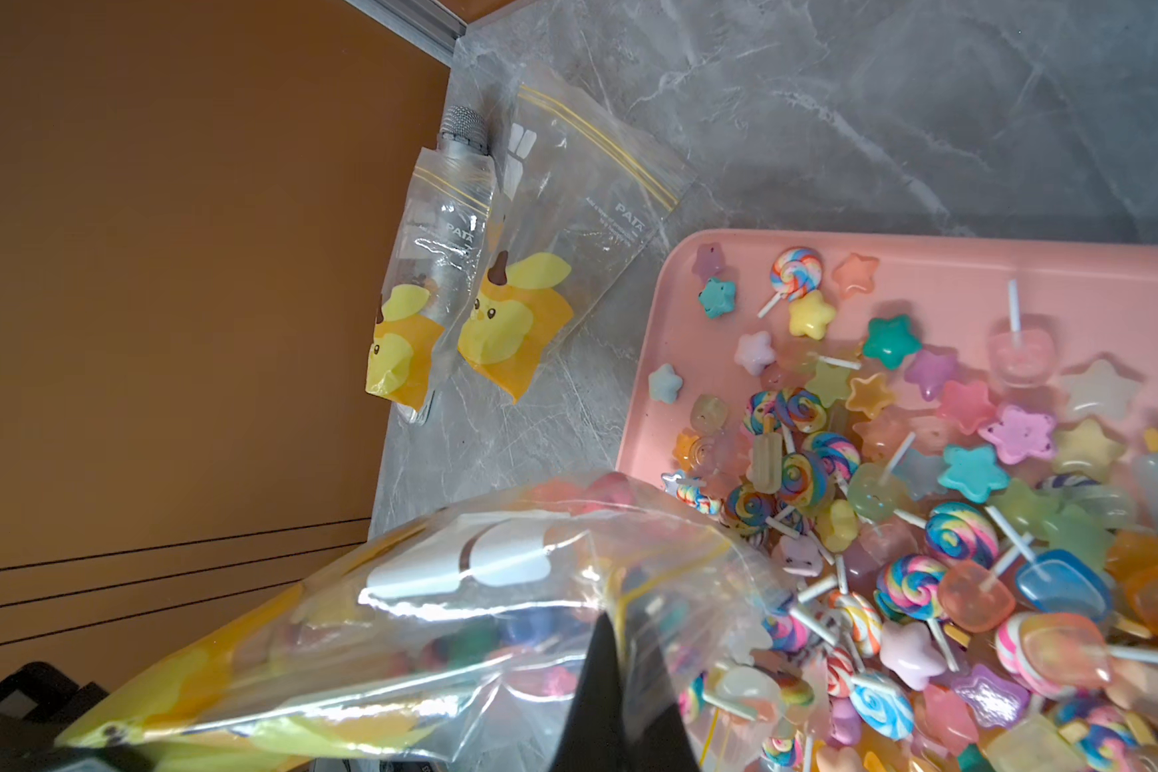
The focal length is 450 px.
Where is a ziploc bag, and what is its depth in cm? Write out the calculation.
Location: (596, 184)
Edges: (459, 348), (614, 118)
Span in the image = sqrt((614 - 459)^2 + (348 - 118)^2) = 277 px
Real span ≈ 19.2 cm
Depth = focal length * real span / span in the image = 450 * 19.2 / 277 = 31.2 cm
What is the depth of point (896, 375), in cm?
20.9
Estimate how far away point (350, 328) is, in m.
0.558
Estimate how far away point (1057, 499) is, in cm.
16.6
